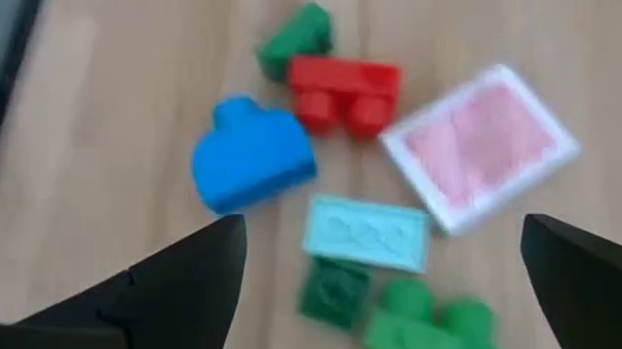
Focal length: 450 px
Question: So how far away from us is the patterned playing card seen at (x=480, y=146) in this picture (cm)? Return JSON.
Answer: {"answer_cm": 24.6}

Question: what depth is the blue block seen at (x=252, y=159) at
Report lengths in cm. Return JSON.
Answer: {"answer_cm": 24.2}

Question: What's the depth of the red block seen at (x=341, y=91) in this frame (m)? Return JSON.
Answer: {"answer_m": 0.252}

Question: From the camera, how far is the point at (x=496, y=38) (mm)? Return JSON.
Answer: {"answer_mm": 286}

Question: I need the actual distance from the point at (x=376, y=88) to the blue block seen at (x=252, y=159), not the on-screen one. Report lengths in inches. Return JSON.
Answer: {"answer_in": 3.1}

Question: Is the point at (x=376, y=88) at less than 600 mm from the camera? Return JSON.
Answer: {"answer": true}

